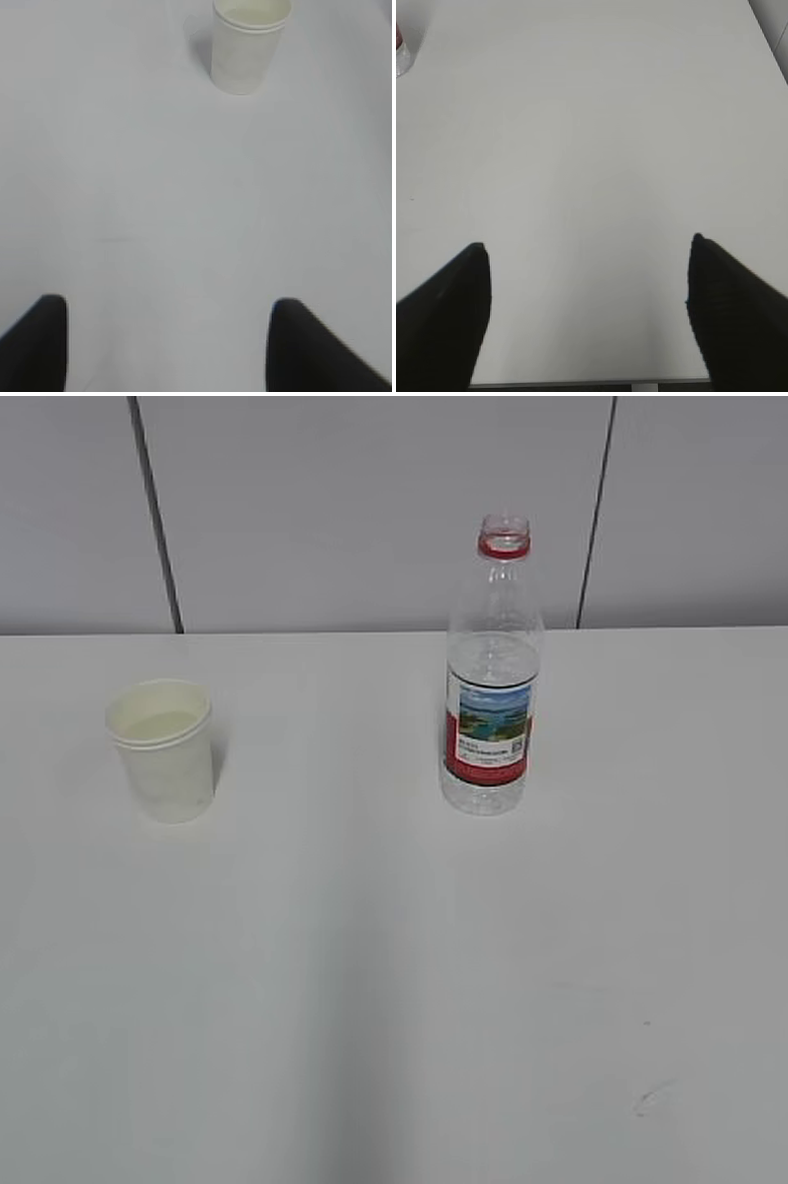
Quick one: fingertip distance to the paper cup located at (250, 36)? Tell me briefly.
From the fingertips, the distance to the paper cup located at (250, 36) comes to 37.6 centimetres.
